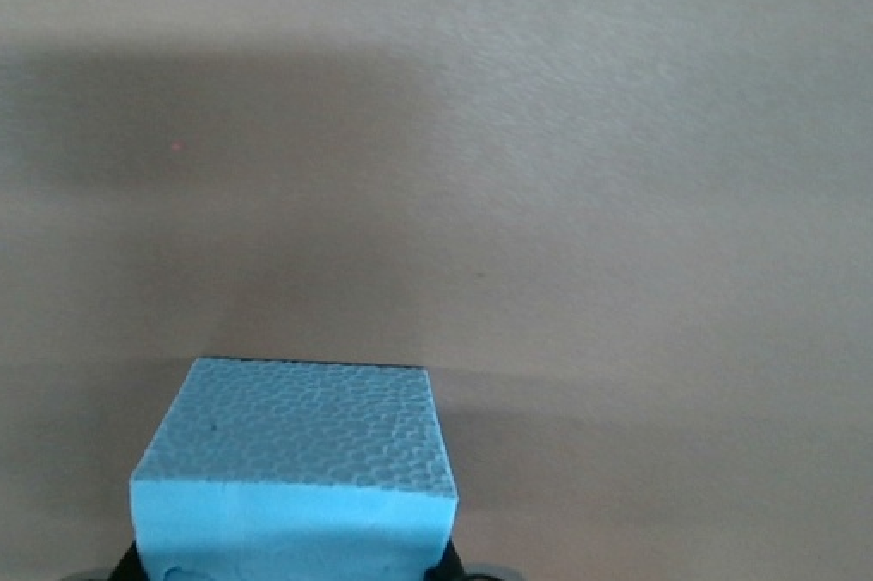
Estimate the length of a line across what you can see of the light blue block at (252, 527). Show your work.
Actual size ≈ 5.8 cm
Endpoints: (134, 527), (451, 527)
Size in pixels = 451 - 134 = 317 px
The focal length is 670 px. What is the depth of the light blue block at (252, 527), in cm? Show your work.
Depth = focal length · actual size / size in pixels = 670 · 5.8 / 317 = 12.3 cm
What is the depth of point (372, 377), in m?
0.165
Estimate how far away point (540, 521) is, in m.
0.183
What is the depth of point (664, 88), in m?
0.153
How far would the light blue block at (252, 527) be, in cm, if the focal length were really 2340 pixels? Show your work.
Depth = focal length · actual size / size in pixels = 2340 · 5.8 / 317 = 42.8 cm
